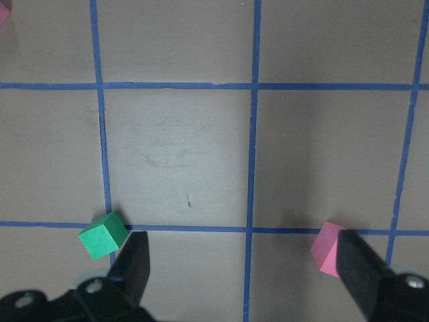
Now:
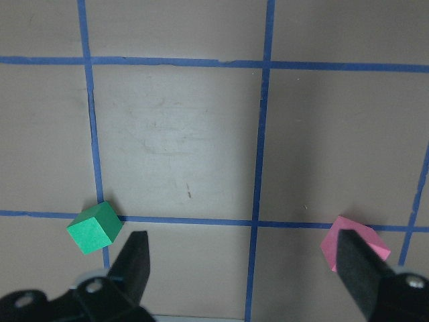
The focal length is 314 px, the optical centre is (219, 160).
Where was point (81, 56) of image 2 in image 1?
[94, 81]
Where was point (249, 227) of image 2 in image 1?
[244, 234]
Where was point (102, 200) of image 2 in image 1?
[110, 211]
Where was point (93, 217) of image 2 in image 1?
[102, 224]
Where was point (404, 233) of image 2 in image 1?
[387, 236]
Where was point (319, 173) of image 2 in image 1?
[306, 182]
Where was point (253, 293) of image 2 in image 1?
[250, 297]
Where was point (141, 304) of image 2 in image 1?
on the gripper
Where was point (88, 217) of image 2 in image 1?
[98, 224]
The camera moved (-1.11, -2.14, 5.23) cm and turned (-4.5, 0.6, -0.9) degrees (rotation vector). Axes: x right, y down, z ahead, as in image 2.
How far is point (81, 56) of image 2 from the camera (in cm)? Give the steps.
Same point in image 1: (94, 81)
Lens distortion: small
With the camera's turn undone = (94, 81) rotated by (4.5, -0.6, 0.9) degrees = (89, 52)
Parallax in x = 89 - 81 = 8 px, too small to triangulate
Depth ≈ 41.8 cm
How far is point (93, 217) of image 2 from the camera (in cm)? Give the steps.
Same point in image 1: (102, 224)
Lens distortion: small
With the camera's turn undone = (102, 224) rotated by (4.5, -0.6, 0.9) degrees = (99, 197)
Parallax in y = 197 - 217 = -20 px
Pixels from centre = 197 - 160 = 37 px
Depth = (focal length × move down - pixels from centre × move ahead) / parallax = (314 × (-2.14) - 37 × 5.23) / (-20) = (-671.96 - 193.51) / (-20) = -865.47 / (-20) = 43.3 cm
